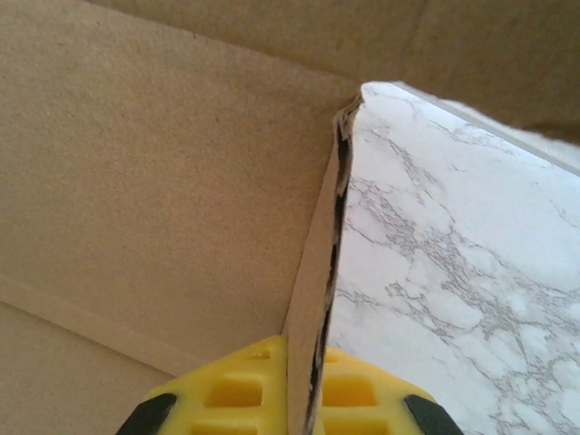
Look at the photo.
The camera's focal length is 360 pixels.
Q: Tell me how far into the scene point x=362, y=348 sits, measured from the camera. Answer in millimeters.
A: 230
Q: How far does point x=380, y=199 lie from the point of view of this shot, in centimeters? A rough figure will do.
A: 29
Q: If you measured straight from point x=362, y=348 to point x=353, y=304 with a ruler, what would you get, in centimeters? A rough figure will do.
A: 3
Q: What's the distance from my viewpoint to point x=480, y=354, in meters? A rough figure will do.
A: 0.23
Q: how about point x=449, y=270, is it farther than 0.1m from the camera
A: yes
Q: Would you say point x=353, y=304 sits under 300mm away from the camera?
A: yes
